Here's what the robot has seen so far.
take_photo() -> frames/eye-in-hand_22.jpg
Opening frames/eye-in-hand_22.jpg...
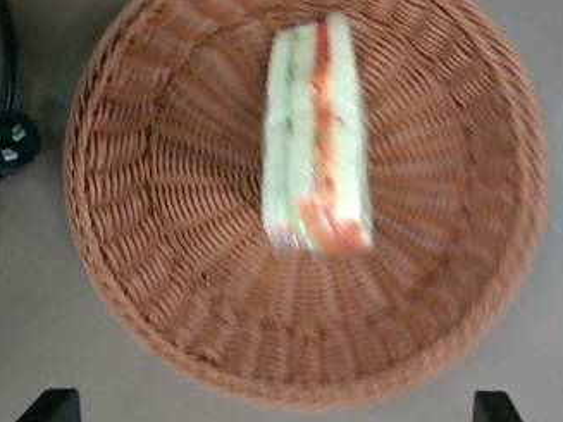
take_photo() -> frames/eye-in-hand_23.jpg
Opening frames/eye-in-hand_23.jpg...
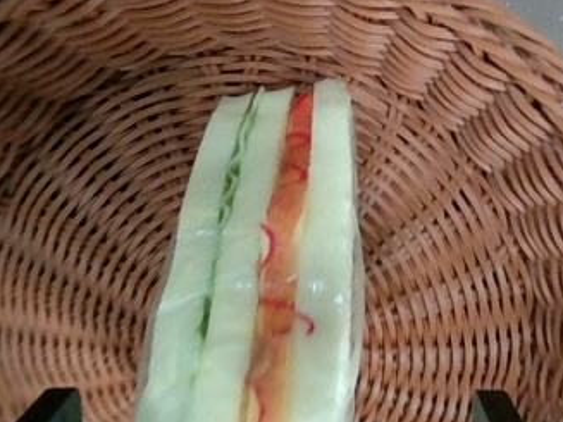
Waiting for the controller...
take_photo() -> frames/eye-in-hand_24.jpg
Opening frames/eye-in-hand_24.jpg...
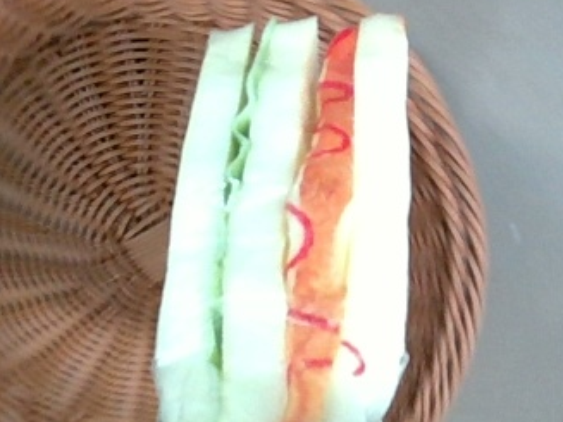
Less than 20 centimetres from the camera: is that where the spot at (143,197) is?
Nope
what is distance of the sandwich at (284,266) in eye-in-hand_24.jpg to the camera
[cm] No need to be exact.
~12 centimetres
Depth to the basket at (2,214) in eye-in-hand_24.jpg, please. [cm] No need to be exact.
~33 centimetres
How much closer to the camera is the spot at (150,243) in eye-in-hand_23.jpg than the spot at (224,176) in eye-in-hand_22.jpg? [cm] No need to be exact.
20 centimetres
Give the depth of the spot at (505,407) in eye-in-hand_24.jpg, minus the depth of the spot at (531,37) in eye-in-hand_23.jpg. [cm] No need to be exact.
17 centimetres
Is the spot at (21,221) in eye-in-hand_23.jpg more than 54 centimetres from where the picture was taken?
Nope
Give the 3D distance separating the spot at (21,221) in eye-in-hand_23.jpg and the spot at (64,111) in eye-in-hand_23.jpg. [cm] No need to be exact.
~5 centimetres
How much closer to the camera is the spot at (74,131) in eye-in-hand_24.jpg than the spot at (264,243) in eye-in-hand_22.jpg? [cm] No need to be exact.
14 centimetres
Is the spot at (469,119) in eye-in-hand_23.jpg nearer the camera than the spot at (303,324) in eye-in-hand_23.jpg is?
Nope
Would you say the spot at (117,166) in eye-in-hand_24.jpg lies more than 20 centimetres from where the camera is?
Yep
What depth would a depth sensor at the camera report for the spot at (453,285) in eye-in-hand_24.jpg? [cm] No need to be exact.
~29 centimetres
